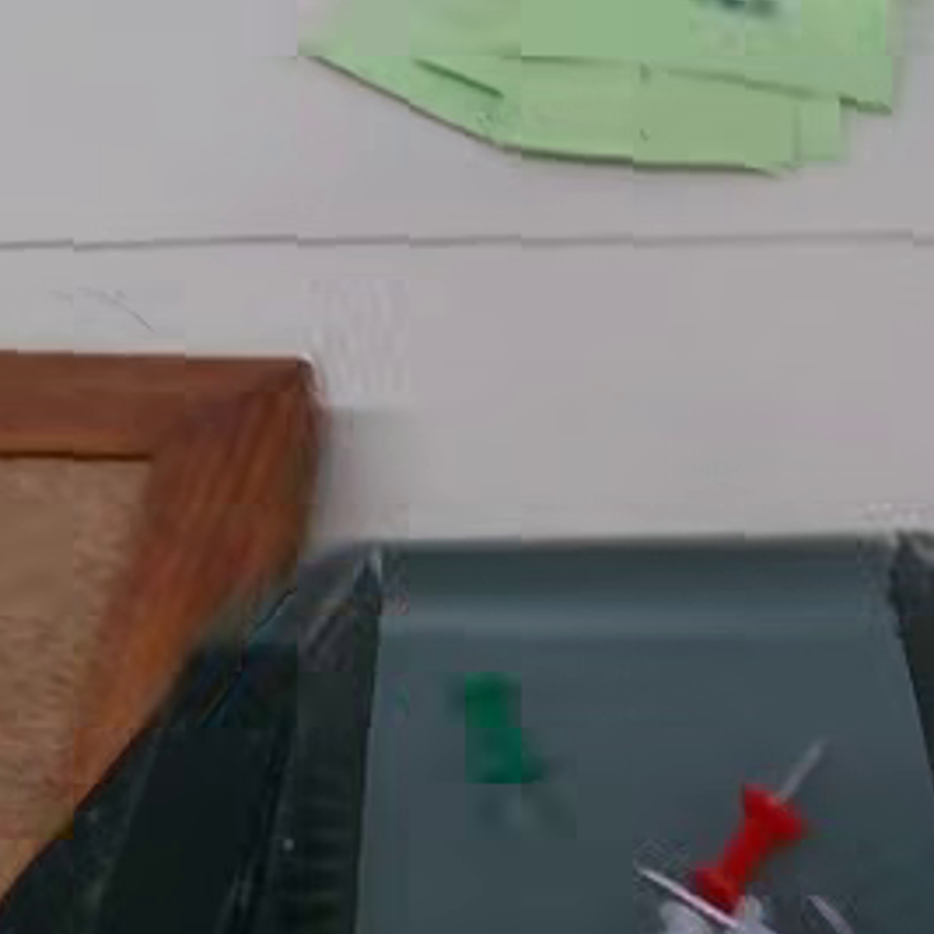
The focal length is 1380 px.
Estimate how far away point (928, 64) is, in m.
0.284
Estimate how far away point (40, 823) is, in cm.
15.4
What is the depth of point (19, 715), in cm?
16.3
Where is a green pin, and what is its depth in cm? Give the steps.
Pixel: (501, 760)
Opposite edges: (498, 677), (510, 785)
Size in pixels = √((510 - 498)² + (785 - 677)²) = 109 px
True size ≈ 1.4 cm
Depth = focal length · true size / size in pixels = 1380 · 1.4 / 109 = 17.7 cm
